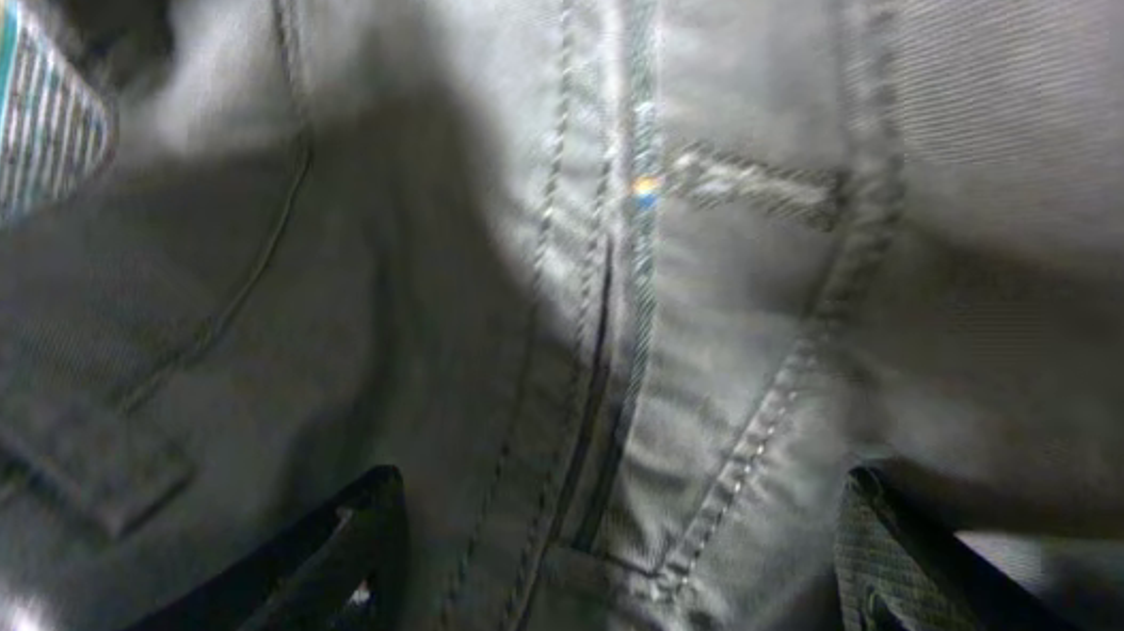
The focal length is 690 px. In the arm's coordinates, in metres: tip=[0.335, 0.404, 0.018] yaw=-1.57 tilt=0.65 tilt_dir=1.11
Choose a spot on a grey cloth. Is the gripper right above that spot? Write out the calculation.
Grey cloth: pixel (803, 212)
Going straight down, the gripper lands at: (709, 463)
Gap right in the picture ≈ 0.013 m
Gap up in the picture ≈ 0.042 m
Picture right, in the arm's axes = (cos(yaw), sin(yaw)) = (cos(-1.57), sin(-1.57)) = (0.001, -1.000)
Picture up, in the arm's axes = (-sin(yaw), cos(yaw)) = (1.000, 0.001)
Move = gap right · picture right + gap up · picture up = 0.013 · (0.001, -1.000) + 0.042 · (1.000, 0.001) = (0.042, -0.013) m
Target = tip + move = (0.335, 0.404) + (0.042, -0.013) = (0.377, 0.391) m
Length of the move = √(0.042² + (-0.013)²) = 0.044 m
Lined up (within 0.02 m)? 0.044 ≥ 0.02, so no
